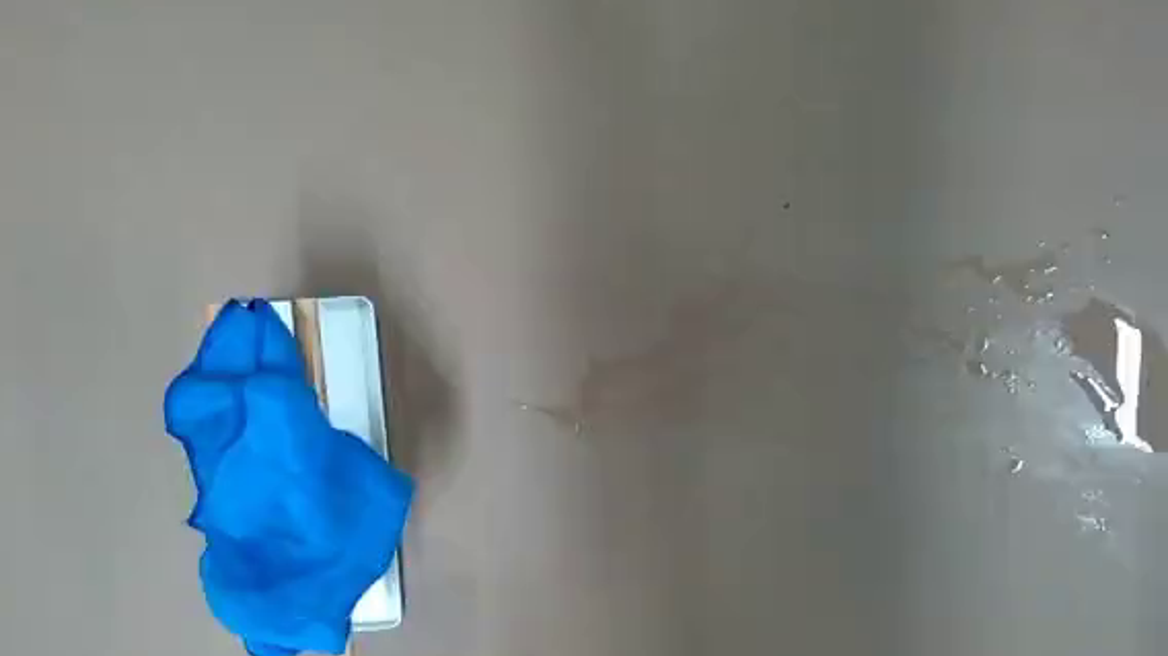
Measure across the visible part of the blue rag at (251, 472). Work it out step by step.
Physical size ≈ 15.2 cm
Edges: (177, 379), (355, 601)
Size in the image = sqrt((355 - 177)^2 + (601 - 379)^2) = 285 px
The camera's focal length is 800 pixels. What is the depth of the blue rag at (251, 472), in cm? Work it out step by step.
Distance from the camera = focal length * physical size / size in the image = 800 * 15.2 / 285 = 42.7 cm
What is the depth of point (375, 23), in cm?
52.2
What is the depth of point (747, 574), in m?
0.599
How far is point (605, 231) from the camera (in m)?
0.552
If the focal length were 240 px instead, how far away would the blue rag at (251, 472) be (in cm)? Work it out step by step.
Distance from the camera = focal length * physical size / size in the image = 240 * 15.2 / 285 = 12.8 cm
